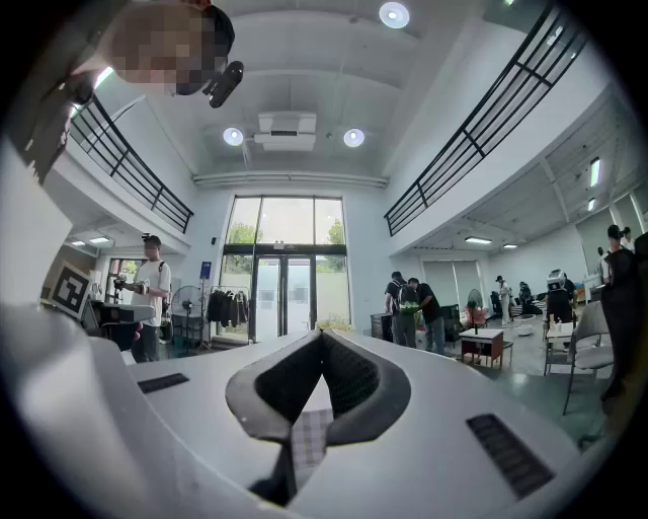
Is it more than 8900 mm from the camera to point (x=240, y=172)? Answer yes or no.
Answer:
no
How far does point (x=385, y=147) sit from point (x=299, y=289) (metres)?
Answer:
The distance is about 4.678 m.
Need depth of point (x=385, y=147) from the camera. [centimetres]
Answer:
It's about 374.7 cm away.
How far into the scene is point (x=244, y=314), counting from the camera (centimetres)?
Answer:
Around 305.8 cm.
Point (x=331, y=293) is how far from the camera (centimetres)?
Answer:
Roughly 378.1 cm.
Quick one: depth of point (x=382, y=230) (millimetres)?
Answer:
It's roughly 4207 mm from the lens.
